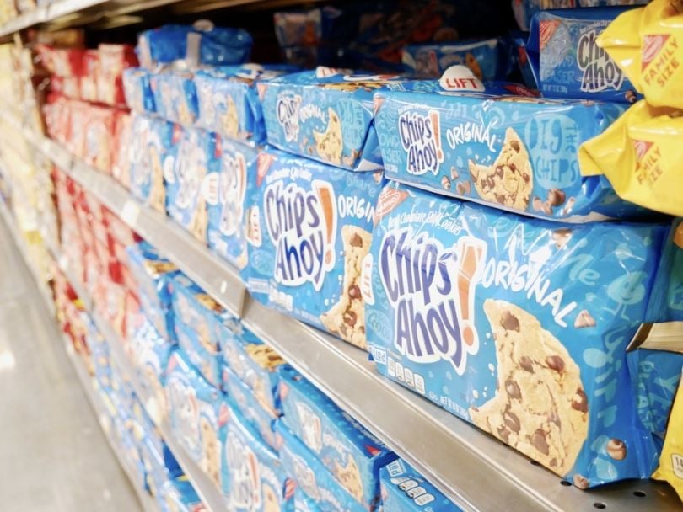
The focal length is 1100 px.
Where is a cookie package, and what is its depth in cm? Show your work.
Position in the image: (518, 325)
Edges: (379, 221), (657, 444)
Size in the image = sqrt((657 - 379)**2 + (444 - 221)**2) = 356 px
True size ~ 22.0 cm
Distance from the camera = focal length * true size / size in the image = 1100 * 22.0 / 356 = 68.0 cm
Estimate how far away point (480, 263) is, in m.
0.70
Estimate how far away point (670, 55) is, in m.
0.56
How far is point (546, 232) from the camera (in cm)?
66.1
